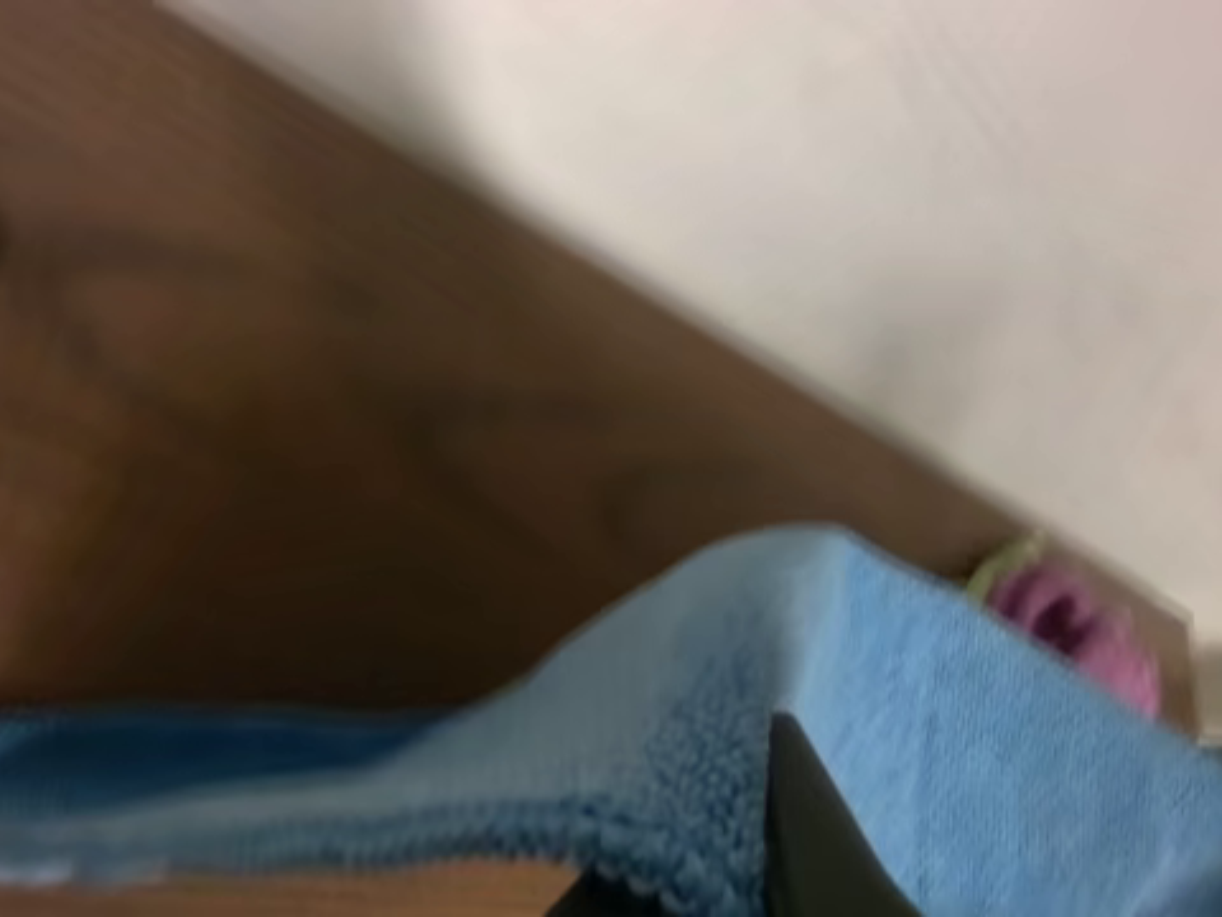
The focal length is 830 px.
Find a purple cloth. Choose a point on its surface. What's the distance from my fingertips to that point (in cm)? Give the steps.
Where the fingertips would meet: pixel (721, 753), depth ≈ 9.5 cm
Purple cloth: pixel (1042, 599), depth ≈ 51.4 cm
Forward = object depth − fingertip depth = 51.4 − 9.5 = 41.9 cm
Right of the fingertips ≈ 19.6 cm
Down from the fingertips ≈ 5.3 cm
Distance = √(forward² + right² + down²) = √(41.9² + 19.6² + 5.3²) = 46.6 cm
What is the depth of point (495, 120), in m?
0.333
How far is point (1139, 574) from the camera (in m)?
0.833
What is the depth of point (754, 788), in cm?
7.6
